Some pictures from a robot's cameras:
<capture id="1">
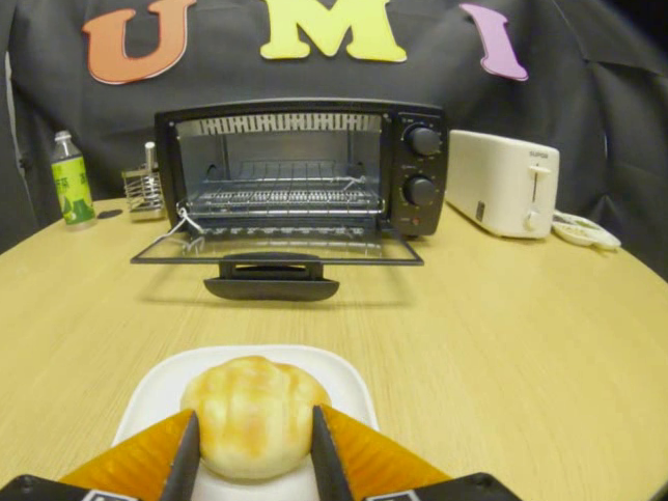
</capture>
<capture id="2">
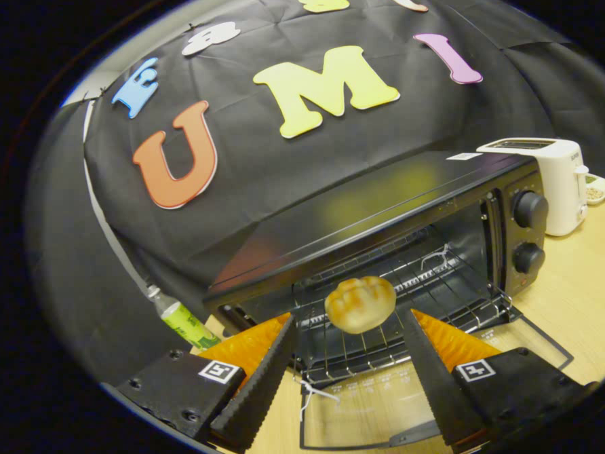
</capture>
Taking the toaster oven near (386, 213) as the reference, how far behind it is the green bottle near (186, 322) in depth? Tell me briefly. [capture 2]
180 millimetres behind.
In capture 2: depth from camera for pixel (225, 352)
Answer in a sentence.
I'd estimate 93 millimetres.
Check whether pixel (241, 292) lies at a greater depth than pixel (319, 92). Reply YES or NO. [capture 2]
NO
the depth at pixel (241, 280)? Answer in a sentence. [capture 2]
It's about 155 millimetres away.
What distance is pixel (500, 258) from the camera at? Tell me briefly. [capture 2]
142 millimetres.
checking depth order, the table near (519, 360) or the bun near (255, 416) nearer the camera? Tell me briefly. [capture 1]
the bun
